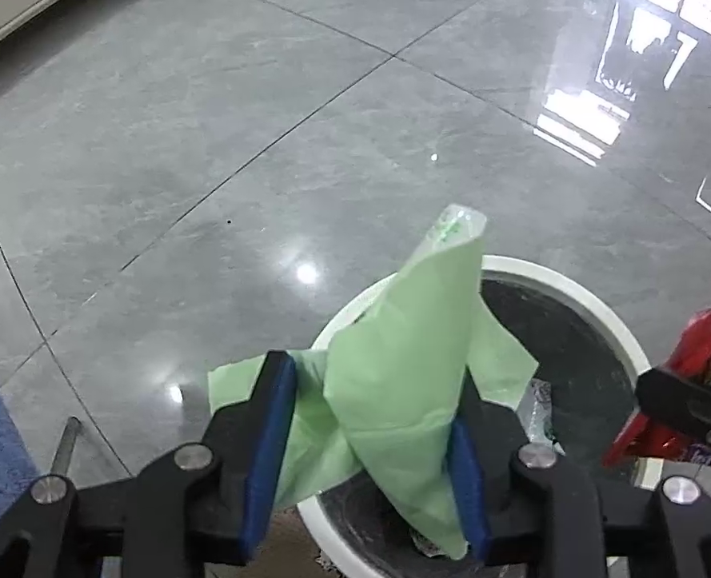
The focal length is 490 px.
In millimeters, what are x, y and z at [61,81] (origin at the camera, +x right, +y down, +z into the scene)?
(-720, -481, 959)

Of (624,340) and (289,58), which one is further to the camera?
(289,58)

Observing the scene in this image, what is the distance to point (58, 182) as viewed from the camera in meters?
0.789

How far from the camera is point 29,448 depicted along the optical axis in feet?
1.822

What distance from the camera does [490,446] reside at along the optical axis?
8.8 centimetres

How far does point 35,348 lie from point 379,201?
0.574 m

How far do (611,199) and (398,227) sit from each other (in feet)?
1.120

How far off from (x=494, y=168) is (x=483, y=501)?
71.2 centimetres

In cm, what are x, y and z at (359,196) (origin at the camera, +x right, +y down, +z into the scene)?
(0.6, -13.7, 71.7)

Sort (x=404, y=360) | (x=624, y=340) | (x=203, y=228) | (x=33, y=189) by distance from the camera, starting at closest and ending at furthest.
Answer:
(x=404, y=360) → (x=624, y=340) → (x=203, y=228) → (x=33, y=189)

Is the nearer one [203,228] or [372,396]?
[372,396]

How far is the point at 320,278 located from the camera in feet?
2.150

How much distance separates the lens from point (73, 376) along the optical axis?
60.7cm

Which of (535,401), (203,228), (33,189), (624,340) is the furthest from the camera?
(33,189)

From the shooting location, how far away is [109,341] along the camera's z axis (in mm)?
631

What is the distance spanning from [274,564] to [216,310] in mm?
344

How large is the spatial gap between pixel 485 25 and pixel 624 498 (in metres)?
1.060

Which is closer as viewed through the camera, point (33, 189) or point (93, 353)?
point (93, 353)

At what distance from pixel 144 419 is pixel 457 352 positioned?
22.88 inches

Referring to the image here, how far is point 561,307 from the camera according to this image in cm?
33.8

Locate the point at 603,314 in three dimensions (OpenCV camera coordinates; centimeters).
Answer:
(17.6, 2.2, 31.8)

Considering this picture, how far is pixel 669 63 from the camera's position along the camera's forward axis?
2.761ft

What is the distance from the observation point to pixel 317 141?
77.8cm
